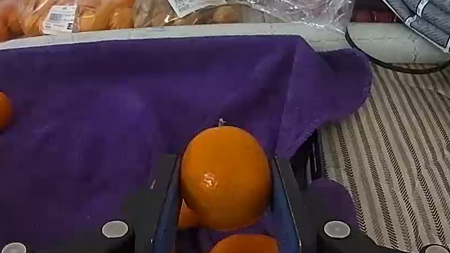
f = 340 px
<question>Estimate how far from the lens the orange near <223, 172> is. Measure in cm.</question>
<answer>10.3 cm</answer>
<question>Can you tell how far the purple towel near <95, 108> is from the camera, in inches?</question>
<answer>10.0 in</answer>
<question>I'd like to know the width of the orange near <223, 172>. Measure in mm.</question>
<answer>29 mm</answer>
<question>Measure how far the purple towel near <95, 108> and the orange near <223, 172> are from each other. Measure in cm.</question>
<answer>18.2 cm</answer>
